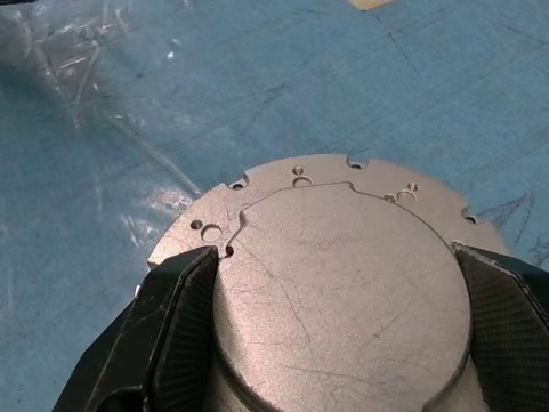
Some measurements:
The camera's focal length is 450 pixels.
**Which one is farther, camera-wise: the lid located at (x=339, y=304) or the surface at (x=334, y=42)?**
surface at (x=334, y=42)

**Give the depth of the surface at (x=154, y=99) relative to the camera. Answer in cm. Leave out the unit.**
18.8

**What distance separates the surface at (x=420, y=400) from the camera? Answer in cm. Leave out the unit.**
7.8

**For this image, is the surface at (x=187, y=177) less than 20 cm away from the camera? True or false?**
true

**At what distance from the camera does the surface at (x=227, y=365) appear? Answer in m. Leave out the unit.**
0.085

